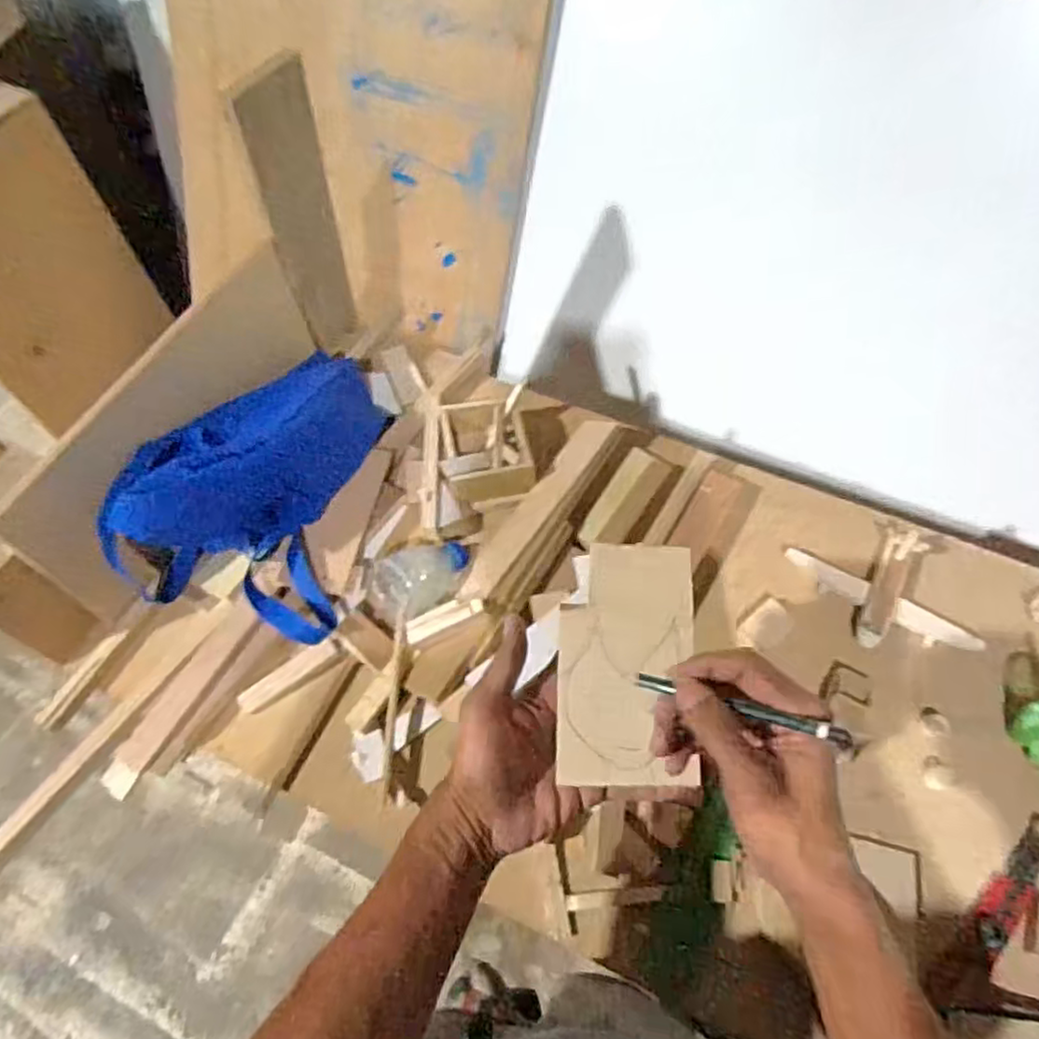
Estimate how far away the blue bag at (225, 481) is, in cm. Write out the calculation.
Edge pixels: (351, 357), (278, 632)
True span across the view ≈ 29.4 cm
Apparent span = √((351 − 278)² + (632 − 357)²) = 285 px
Focal length ≈ 690 px
Distance = focal length × true span / apparent span = 690 × 29.4 / 285 = 71.2 cm
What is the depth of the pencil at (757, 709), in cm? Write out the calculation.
Edge pixels: (637, 675), (854, 742)
True span across the view ≈ 12.3 cm
Apparent span = √((854 − 637)² + (742 − 675)²) = 227 px
Distance = focal length × true span / apparent span = 690 × 12.3 / 227 = 37.4 cm
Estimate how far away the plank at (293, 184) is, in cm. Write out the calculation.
Edge pixels: (264, 66), (326, 350)
True span across the view ≈ 33.9 cm
Apparent span = √((326 − 264)² + (350 − 66)²) = 291 px
Distance = focal length × true span / apparent span = 690 × 33.9 / 291 = 80.4 cm
